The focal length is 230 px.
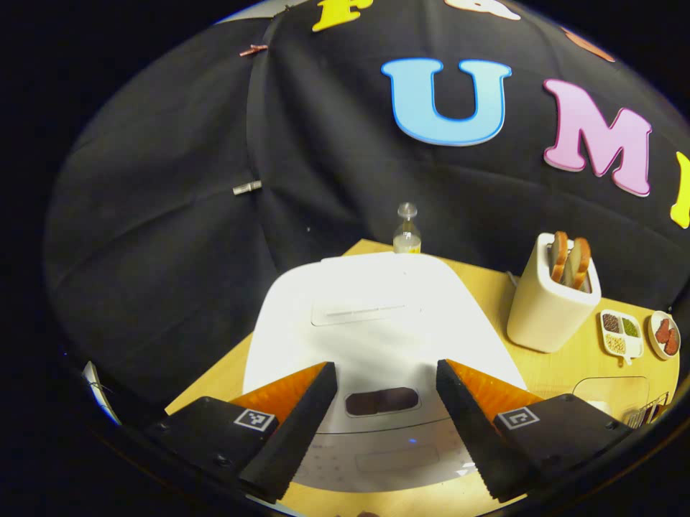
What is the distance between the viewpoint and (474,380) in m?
0.099

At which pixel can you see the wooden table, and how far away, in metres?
(553, 369), 0.228 metres

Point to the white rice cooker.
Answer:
(379, 323)

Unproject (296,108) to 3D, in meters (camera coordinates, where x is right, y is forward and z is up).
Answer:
(-0.172, 0.553, 0.521)

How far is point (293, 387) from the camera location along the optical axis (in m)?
0.112

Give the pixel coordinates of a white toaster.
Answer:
(550, 301)

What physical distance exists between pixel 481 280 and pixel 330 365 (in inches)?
19.03

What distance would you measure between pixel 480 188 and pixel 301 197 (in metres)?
0.536

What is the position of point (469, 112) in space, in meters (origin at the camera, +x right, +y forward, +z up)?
(0.265, 0.366, 0.389)

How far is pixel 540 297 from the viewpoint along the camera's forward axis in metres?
0.241

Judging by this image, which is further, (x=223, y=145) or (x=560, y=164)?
(x=223, y=145)

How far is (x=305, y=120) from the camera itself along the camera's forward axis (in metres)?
0.567

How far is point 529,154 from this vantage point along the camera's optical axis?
1.126ft

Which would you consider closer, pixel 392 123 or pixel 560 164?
pixel 560 164

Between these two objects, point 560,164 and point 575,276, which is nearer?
point 575,276

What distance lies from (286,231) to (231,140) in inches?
16.92

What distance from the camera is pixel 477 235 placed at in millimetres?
526

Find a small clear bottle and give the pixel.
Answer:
(407, 231)

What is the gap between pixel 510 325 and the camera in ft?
1.090

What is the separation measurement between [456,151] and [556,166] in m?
0.255

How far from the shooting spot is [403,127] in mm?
468

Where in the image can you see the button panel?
(389, 457)
